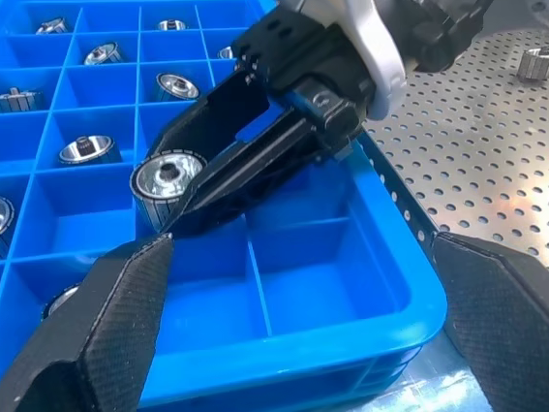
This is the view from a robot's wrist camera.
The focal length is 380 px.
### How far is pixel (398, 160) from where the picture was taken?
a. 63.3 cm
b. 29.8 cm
b

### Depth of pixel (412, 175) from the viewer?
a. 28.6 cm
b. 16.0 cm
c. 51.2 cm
a

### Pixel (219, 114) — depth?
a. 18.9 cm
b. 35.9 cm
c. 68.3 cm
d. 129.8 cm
a

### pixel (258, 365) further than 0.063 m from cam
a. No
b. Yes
b

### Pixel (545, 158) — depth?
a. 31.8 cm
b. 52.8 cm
a

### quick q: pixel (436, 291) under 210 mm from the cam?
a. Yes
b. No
a

